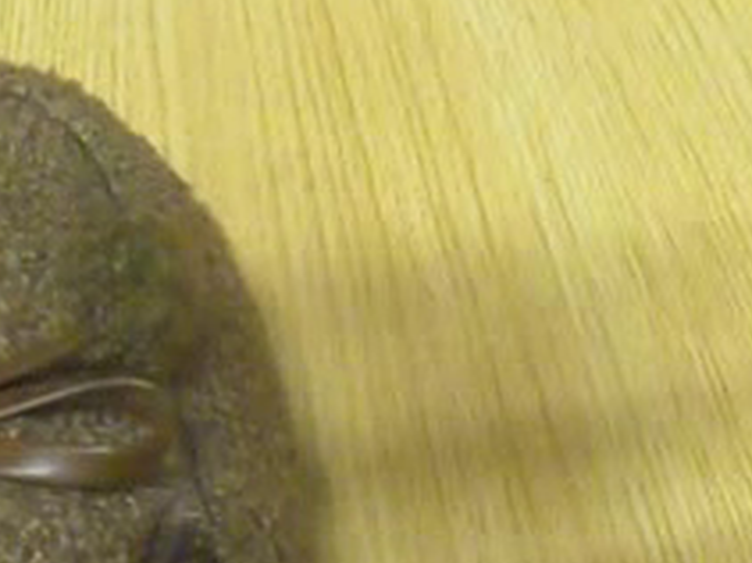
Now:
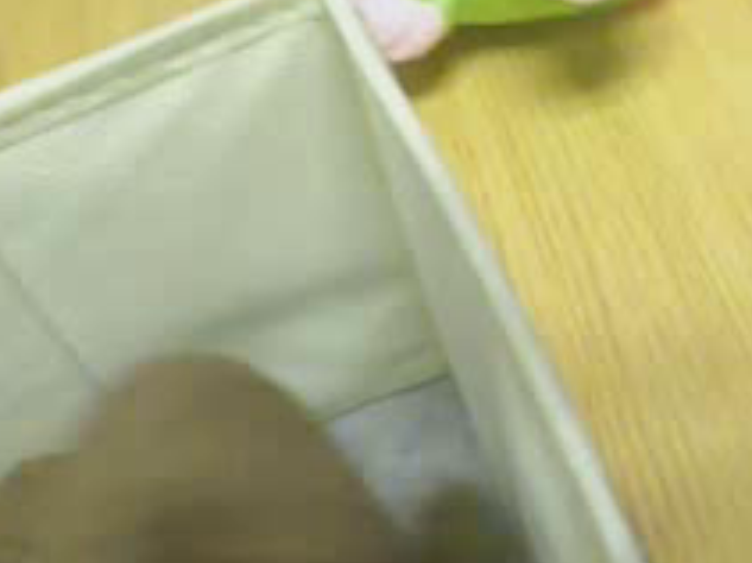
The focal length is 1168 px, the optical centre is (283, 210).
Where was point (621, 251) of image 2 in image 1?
out of view
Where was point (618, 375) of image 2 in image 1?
out of view
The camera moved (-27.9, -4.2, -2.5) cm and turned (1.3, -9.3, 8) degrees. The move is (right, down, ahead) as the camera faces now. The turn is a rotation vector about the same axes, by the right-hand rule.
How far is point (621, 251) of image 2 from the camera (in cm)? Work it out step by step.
In image 1: out of view, so can't triangulate
Depth by eye ≈ 37.0 cm
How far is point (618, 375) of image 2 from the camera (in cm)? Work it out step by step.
In image 1: out of view, so can't triangulate
Depth by eye ≈ 33.6 cm
